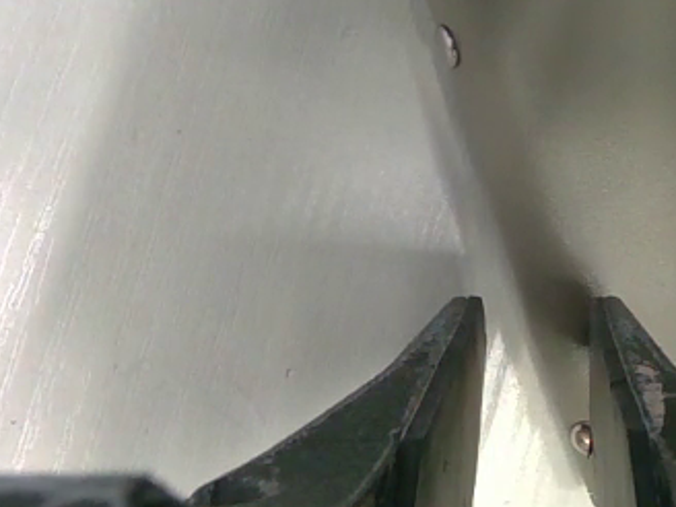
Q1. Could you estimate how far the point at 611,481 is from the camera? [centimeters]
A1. 11.4

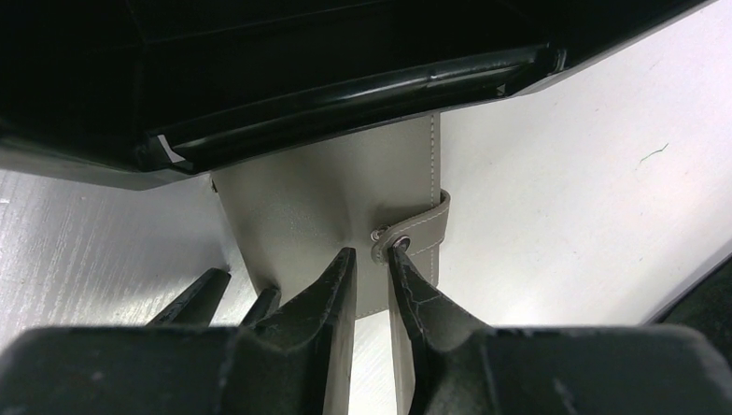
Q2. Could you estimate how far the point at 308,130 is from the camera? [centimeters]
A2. 9.5

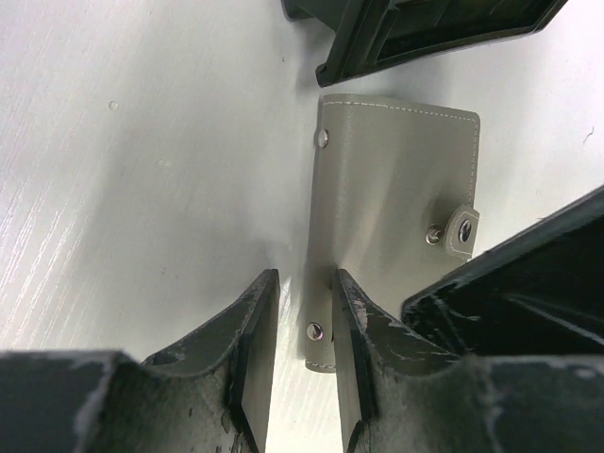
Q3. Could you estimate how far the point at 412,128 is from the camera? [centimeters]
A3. 15.7

